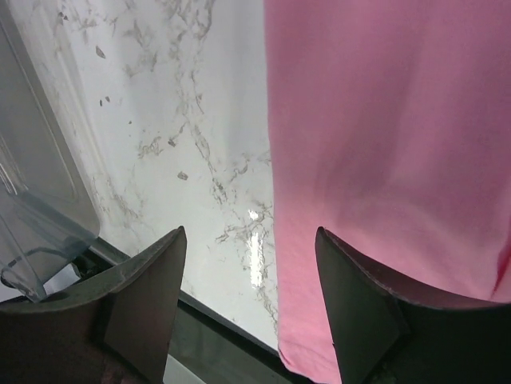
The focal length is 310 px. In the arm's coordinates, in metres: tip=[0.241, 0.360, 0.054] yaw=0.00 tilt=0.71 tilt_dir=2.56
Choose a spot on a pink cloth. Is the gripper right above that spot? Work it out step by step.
Pink cloth: pixel (389, 91)
Going straight down, the gripper lands at: (291, 201)
Offset right in the image ≈ 0.041 m
Offset up in the image ≈ 0.066 m
Image right, in the arm's axes = (cos(yaw), sin(yaw)) = (cos(0.00), sin(0.00)) = (1.000, 0.000)
Image up, in the arm's axes = (-sin(yaw), cos(yaw)) = (0.000, 1.000)
Move = offset right * image right + offset up * image up = 0.041 * (1.000, 0.000) + 0.066 * (0.000, 1.000) = (0.041, 0.066) m
New position = tip + move = (0.241, 0.360) + (0.041, 0.066) = (0.282, 0.426) m
Distance to move = sqrt(0.041^2 + 0.066^2) = 0.078 m
Lined up (within 0.02 m)? 0.078 >= 0.02, so no
